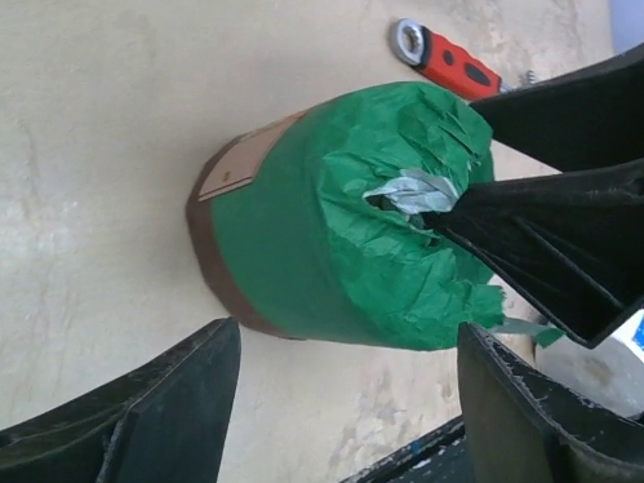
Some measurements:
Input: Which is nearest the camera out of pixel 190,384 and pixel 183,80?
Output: pixel 190,384
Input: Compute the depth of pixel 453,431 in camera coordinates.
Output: roughly 0.429 m
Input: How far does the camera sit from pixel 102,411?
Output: roughly 0.087 m
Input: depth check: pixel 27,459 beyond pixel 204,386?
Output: no
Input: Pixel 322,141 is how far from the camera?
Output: roughly 0.206 m
